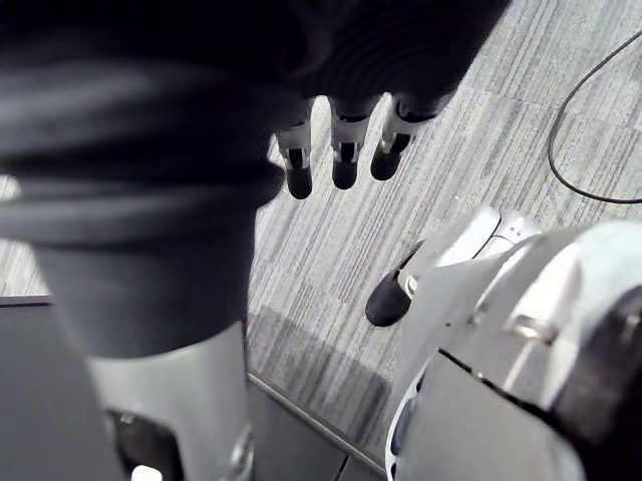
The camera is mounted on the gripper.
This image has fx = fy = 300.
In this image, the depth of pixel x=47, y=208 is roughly 4.2 cm.
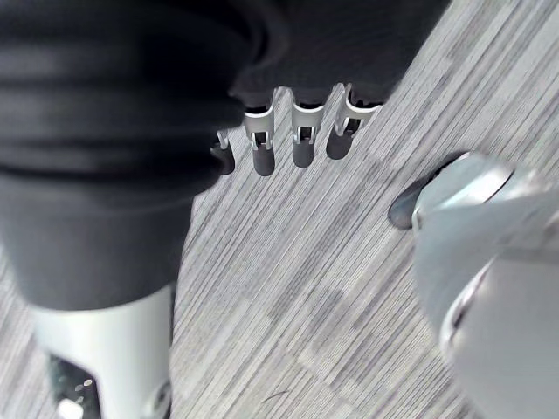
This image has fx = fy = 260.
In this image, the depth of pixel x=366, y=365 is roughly 52.3 cm.
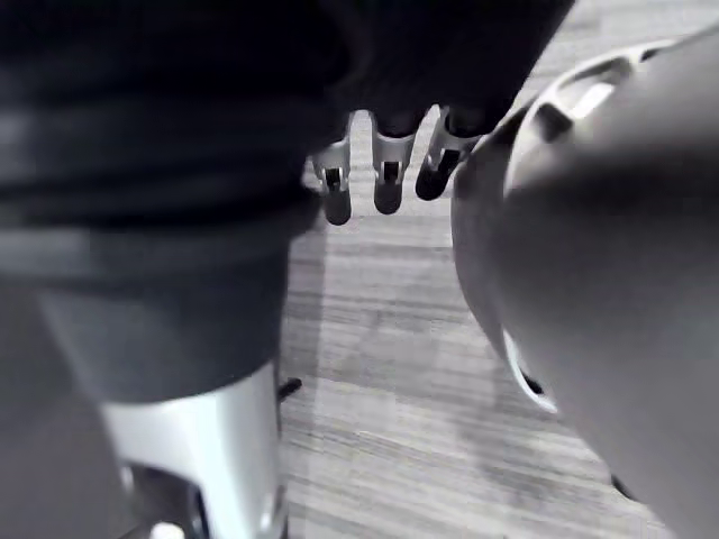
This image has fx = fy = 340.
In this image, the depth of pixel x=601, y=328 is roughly 7.2 cm.
